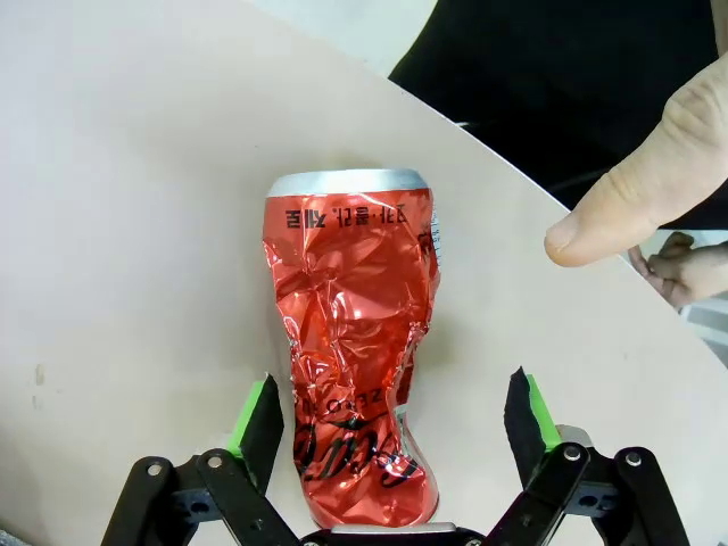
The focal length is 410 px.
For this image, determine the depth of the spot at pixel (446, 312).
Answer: About 17.5cm.
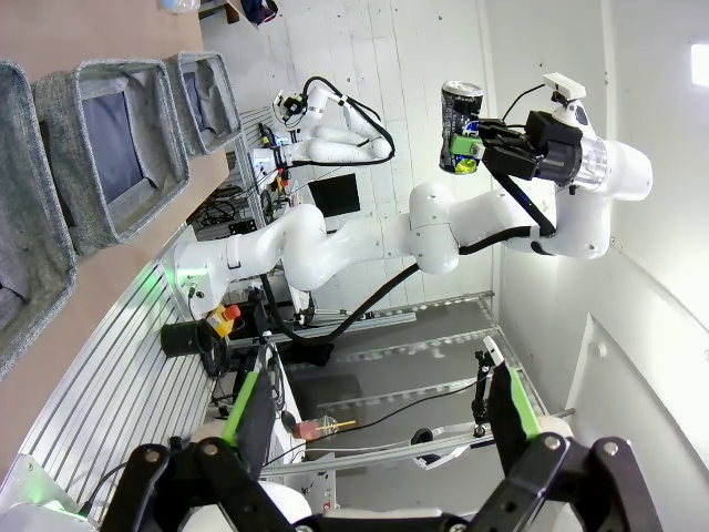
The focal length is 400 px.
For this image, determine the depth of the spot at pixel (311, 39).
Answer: About 313.4cm.
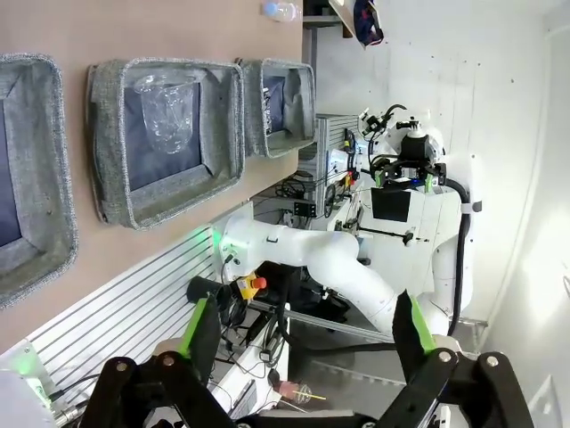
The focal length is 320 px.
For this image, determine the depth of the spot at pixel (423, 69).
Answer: About 296.7cm.
